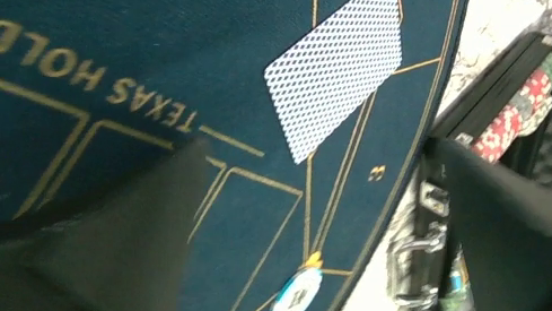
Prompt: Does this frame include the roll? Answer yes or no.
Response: no

